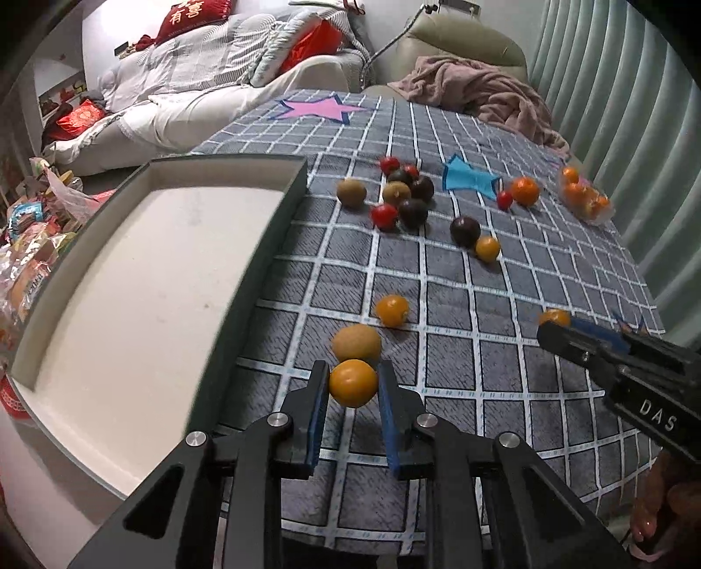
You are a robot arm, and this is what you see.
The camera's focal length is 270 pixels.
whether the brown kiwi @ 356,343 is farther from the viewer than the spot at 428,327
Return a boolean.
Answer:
false
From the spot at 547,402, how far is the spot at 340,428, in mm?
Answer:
About 147 mm.
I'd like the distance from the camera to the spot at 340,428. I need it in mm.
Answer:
About 133 mm from the camera.
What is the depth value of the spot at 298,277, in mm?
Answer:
I'd say 189 mm.
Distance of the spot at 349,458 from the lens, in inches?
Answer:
It's 4.9 in away.
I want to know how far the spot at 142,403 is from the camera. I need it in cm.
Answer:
I'd say 11.9 cm.
